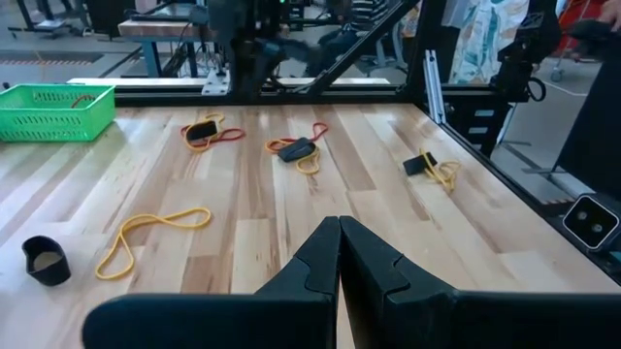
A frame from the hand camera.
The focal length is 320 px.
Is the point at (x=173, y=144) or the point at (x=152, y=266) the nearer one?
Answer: The point at (x=152, y=266).
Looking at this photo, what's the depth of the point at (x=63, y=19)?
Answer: 451.2 cm.
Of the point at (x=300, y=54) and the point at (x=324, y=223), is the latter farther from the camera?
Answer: Nope.
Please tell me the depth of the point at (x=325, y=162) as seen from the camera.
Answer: 46.0 cm.
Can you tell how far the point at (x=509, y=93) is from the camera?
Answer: 69.3 cm.
